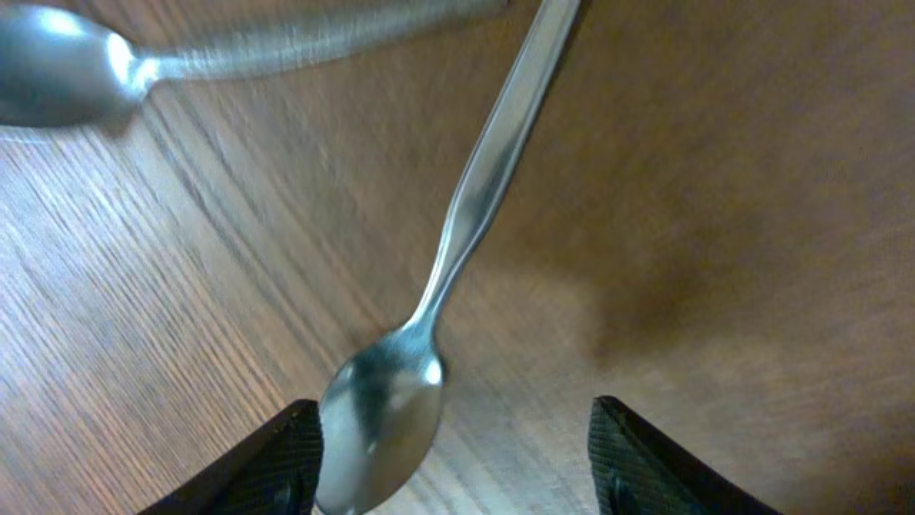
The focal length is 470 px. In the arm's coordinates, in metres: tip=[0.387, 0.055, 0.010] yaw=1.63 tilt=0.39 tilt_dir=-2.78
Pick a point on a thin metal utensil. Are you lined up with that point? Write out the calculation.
Thin metal utensil: pixel (382, 395)
Spot straight below the gripper: (465, 389)
Gap right in the image ~ -0.020 m
Gap up in the image ~ -0.003 m
Image right, in the arm's axes = (cos(yaw), sin(yaw)) = (cos(1.63), sin(1.63)) = (-0.059, 0.998)
Image up, in the arm's axes = (-sin(yaw), cos(yaw)) = (-0.998, -0.059)
Move = gap right * image right + gap up * image up = -0.020 * (-0.059, 0.998) + (-0.003) * (-0.998, -0.059) = (0.004, -0.020) m
Goal = tip + move = (0.387, 0.055) + (0.004, -0.020) = (0.391, 0.035) m
Length of the move = sqrt(0.004**2 + (-0.020)**2) = 0.02040 m
Lined up (within 0.02 m)? 0.02040 >= 0.02, so no
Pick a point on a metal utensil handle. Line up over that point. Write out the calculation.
Metal utensil handle: pixel (475, 202)
Spot straight below the gripper: (465, 389)
Gap right in the image ~ 0.002 m
Gap up in the image ~ 0.045 m
Image right, in the arm's axes = (cos(yaw), sin(yaw)) = (cos(1.63), sin(1.63)) = (-0.059, 0.998)
Image up, in the arm's axes = (-sin(yaw), cos(yaw)) = (-0.998, -0.059)
Move = gap right * image right + gap up * image up = 0.002 * (-0.059, 0.998) + 0.045 * (-0.998, -0.059) = (-0.045, -0.001) m
Goal = tip + move = (0.387, 0.055) + (-0.045, -0.001) = (0.342, 0.054) m
Length of the move = sqrt((-0.045)**2 + (-0.001)**2) = 0.045 m
Lined up already (within 0.02 m)? 0.045 >= 0.02, so no
